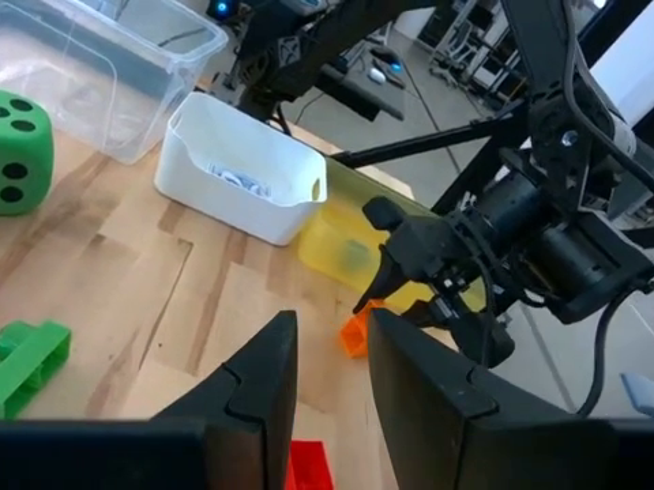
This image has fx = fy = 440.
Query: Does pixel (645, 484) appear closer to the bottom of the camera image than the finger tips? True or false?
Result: true
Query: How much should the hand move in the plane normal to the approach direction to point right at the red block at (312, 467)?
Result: 2 millimetres right, then 198 millimetres down
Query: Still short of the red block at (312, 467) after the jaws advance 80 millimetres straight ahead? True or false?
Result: true
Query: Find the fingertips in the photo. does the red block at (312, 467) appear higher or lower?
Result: lower
